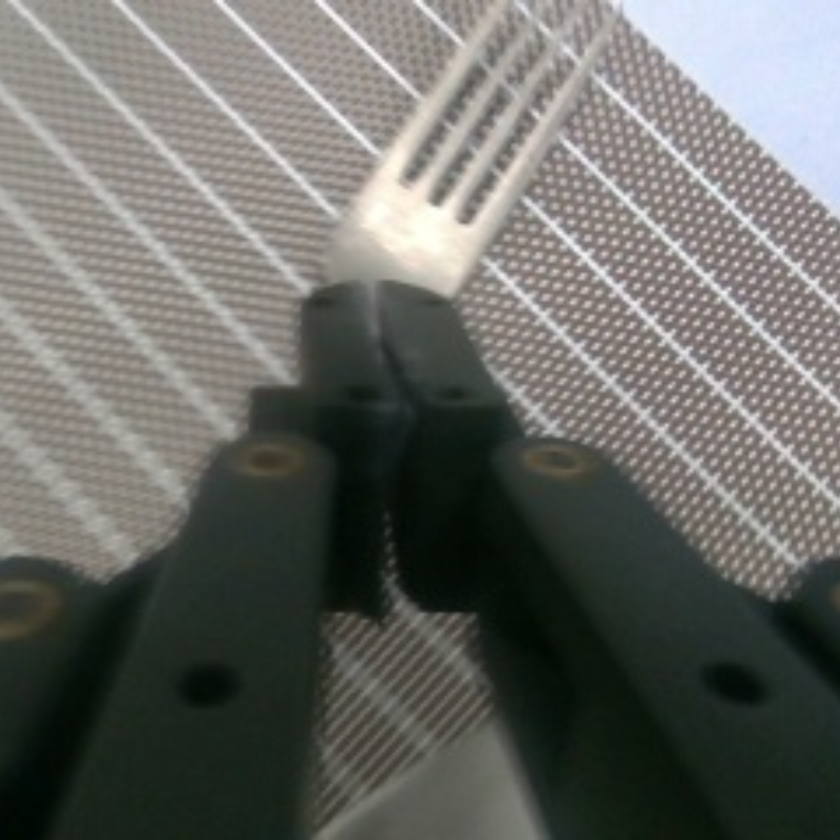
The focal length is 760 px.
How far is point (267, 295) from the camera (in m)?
0.126
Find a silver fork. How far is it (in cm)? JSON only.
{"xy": [449, 180], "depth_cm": 13.0}
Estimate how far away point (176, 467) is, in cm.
12.2
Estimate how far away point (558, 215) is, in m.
0.130
